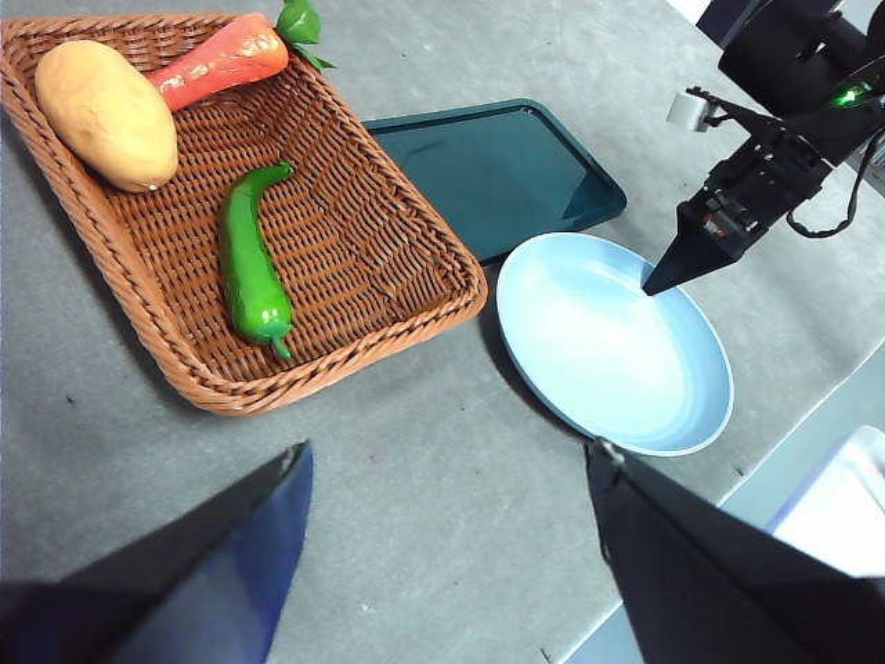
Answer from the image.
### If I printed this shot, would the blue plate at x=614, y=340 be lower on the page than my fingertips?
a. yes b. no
b

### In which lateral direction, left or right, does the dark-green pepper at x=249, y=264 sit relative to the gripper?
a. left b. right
a

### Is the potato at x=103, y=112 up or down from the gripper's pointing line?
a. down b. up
b

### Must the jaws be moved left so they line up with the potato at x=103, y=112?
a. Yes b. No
a

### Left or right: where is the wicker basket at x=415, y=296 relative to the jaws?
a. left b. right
a

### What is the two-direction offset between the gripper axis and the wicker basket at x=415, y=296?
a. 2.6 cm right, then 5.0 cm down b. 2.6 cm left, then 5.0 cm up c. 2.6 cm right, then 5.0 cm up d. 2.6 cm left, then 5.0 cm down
d

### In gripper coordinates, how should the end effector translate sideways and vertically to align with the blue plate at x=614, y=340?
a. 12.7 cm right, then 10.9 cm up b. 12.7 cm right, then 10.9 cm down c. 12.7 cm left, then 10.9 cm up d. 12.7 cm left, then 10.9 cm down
b

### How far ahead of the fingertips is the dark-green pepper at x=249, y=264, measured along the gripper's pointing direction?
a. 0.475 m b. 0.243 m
b

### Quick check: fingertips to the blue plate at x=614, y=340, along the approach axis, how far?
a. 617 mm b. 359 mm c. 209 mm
b

